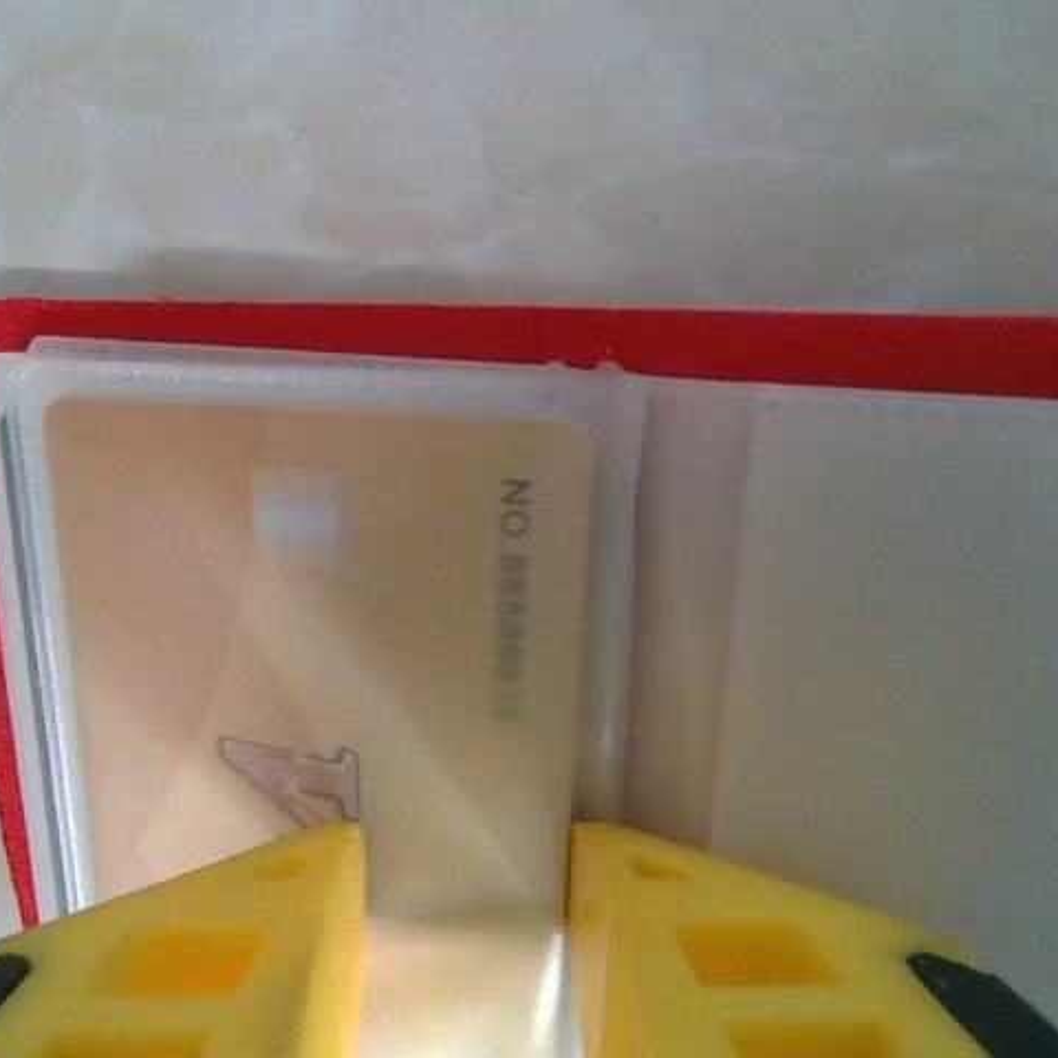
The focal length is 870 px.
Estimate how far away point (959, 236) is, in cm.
7.5
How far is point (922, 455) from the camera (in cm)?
7.8
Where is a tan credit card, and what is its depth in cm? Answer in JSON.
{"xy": [325, 607], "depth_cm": 8.6}
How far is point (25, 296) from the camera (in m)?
0.103
